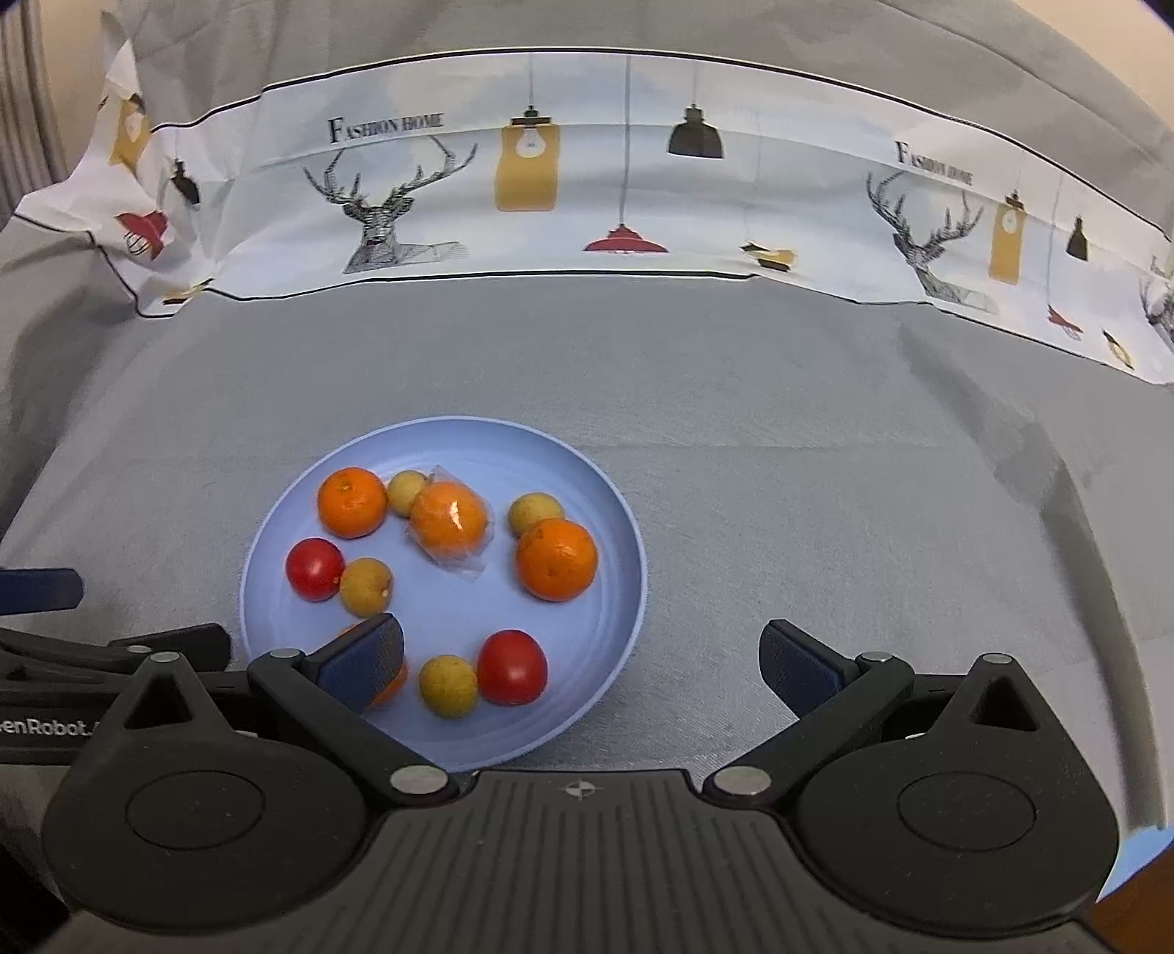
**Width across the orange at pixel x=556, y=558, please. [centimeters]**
roughly 3.7 cm

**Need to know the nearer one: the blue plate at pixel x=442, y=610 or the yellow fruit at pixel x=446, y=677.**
the yellow fruit

